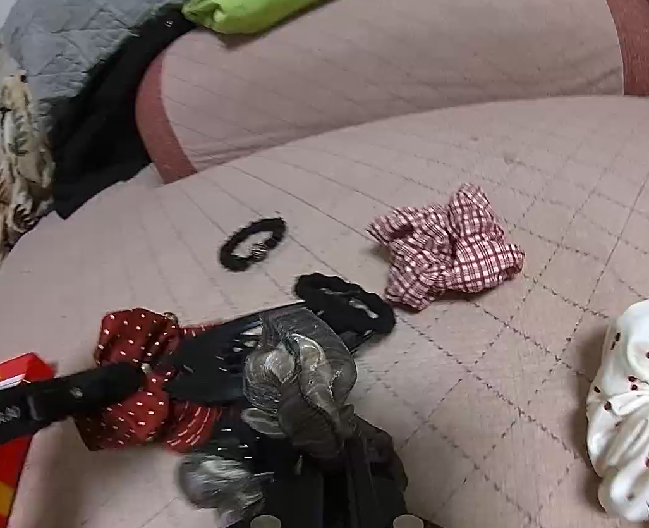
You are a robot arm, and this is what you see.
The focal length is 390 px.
### For my depth test, please say which of the grey sheer scrunchie seen at (303, 379) and the spot at pixel (557, 298) is the farther object.
the spot at pixel (557, 298)

### Am I right that the spot at pixel (562, 391) is closer to the camera than the spot at pixel (478, 511), or not? Write 1 for yes and 0 for no.
0

### What's the z-distance of the spot at pixel (301, 199) from the camera?
34.8 centimeters

### how far past the spot at pixel (551, 122) is the spot at pixel (158, 87), depth-wise
19.8 centimeters

### The spot at pixel (590, 92) — depth?
37.6 centimeters

### From the grey sheer scrunchie seen at (303, 379), how far is the spot at pixel (158, 87)?
57.3 centimeters

